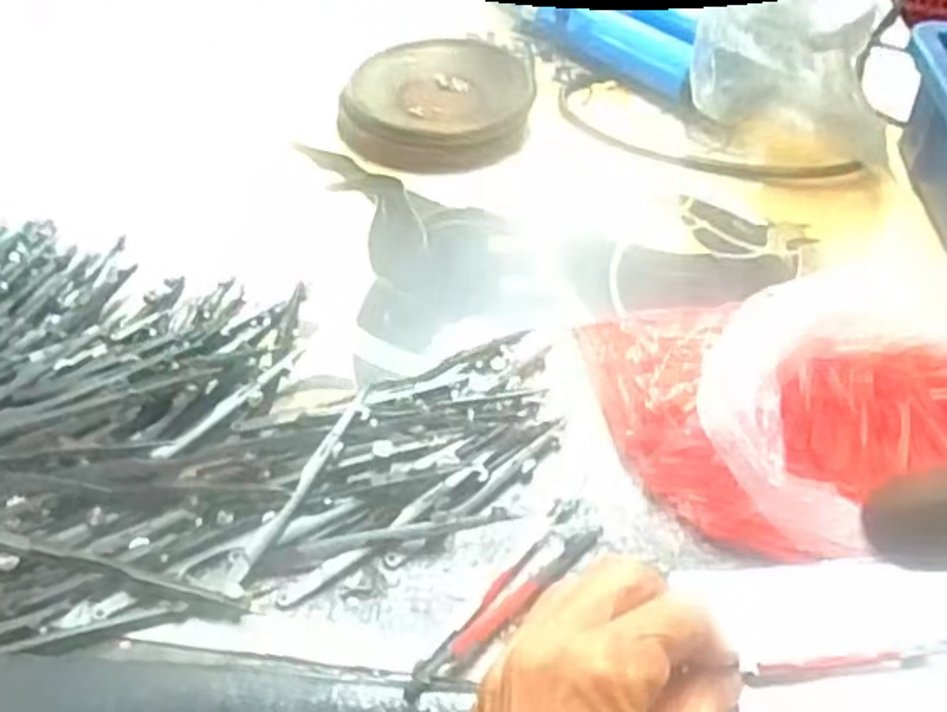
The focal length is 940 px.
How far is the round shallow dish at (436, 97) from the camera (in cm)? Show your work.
Edges: (338, 102), (534, 102)
Real span ≈ 12.2 cm
Apparent span = 534 - 338 = 196 px
Depth = focal length × real span / apparent span = 940 × 12.2 / 196 = 58.5 cm
